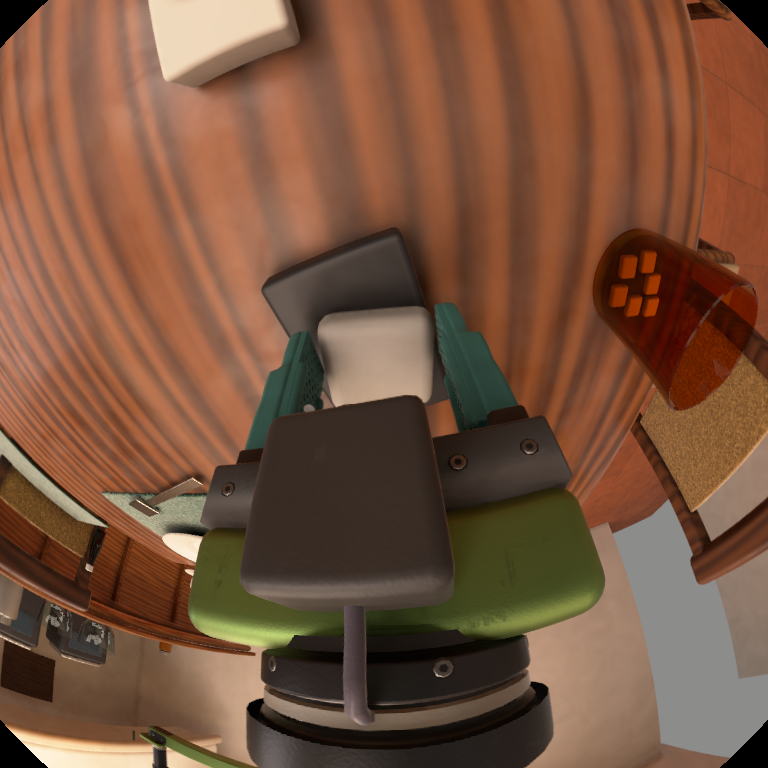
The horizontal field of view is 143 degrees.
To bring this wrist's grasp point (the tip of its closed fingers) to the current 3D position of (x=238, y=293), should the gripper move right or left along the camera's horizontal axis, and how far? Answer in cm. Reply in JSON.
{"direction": "left", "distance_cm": 8.3}

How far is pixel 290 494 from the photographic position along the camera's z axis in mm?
45

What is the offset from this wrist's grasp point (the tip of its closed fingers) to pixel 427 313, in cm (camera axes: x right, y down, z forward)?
(2.6, -1.2, -0.6)

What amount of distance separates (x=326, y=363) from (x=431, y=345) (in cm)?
5.5

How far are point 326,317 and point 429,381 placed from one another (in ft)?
0.22

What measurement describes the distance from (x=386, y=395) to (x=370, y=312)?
0.157ft

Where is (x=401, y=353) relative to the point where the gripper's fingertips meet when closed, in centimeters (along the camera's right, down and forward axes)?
(1.3, 0.8, -0.3)

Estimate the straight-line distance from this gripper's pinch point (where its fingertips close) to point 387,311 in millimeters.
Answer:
16

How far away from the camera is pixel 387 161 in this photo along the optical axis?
0.12 metres

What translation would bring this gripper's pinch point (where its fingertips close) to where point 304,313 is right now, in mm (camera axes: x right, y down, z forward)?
(-39, -15, 2)

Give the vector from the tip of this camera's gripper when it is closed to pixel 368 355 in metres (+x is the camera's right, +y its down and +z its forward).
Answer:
(-0.004, 0.009, -0.003)

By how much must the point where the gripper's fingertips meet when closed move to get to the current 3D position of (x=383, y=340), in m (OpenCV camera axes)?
(0.004, 0.002, -0.008)

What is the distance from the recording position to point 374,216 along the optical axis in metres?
0.14

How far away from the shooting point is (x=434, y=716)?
1.05 inches

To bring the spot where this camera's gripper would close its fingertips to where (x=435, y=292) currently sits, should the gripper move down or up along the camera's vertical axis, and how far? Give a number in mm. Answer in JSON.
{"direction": "up", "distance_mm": 31}

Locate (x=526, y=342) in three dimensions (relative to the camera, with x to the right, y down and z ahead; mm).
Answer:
(101, -29, 200)

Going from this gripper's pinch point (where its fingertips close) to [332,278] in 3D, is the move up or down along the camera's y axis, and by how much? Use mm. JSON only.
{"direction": "up", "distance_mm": 30}

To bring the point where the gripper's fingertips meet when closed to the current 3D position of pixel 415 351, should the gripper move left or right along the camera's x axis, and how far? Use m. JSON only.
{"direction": "right", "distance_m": 0.020}

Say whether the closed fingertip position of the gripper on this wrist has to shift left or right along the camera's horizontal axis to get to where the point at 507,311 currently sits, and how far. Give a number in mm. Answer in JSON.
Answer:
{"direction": "right", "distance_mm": 84}

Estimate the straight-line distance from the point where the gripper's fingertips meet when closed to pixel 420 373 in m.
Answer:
0.03
